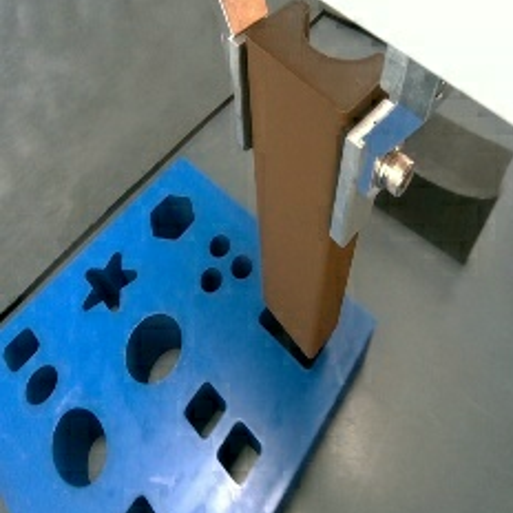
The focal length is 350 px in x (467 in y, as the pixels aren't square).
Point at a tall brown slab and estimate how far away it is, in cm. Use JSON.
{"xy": [306, 102], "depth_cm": 12.2}
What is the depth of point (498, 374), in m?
0.29
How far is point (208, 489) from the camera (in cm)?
21.6
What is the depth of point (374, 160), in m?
0.11
